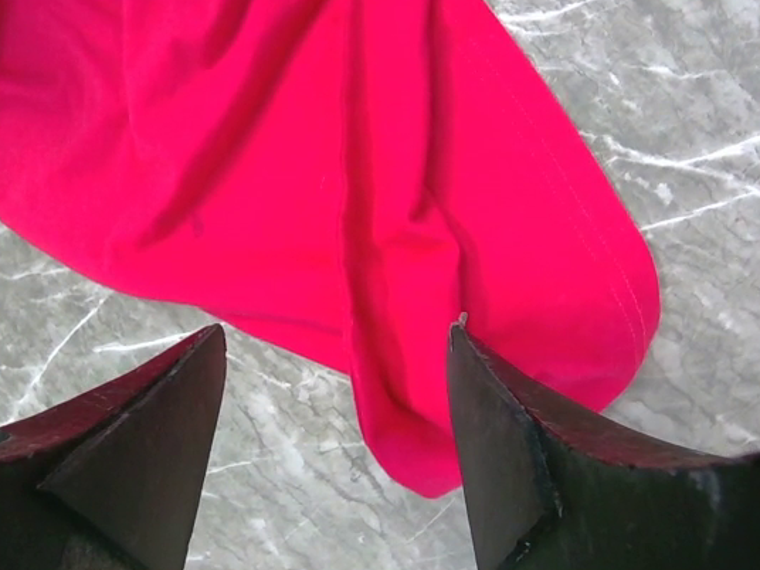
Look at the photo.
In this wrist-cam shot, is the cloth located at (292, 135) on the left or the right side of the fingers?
Left
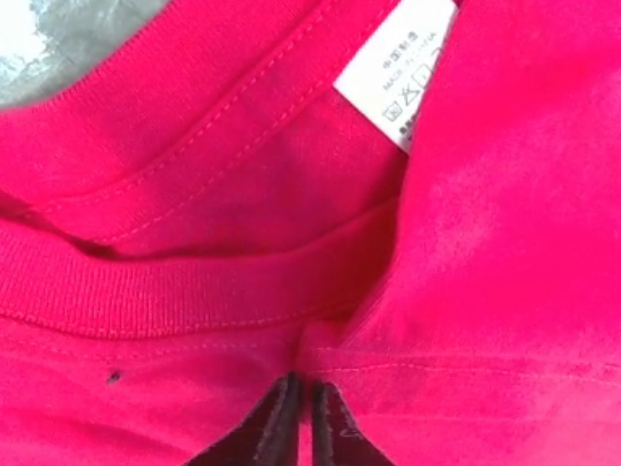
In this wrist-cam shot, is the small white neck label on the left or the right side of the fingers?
Right
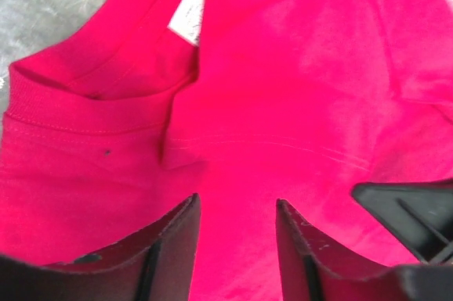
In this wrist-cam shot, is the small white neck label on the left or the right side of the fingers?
Left
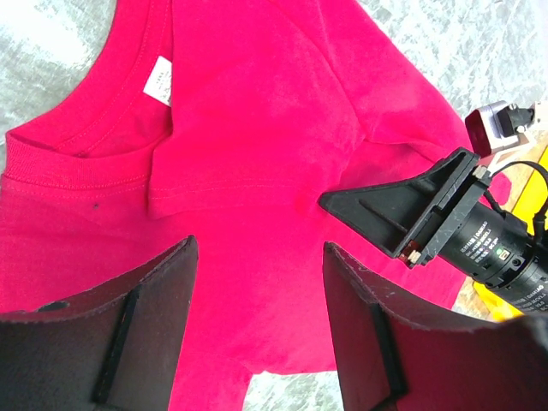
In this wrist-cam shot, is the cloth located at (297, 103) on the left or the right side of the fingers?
Right
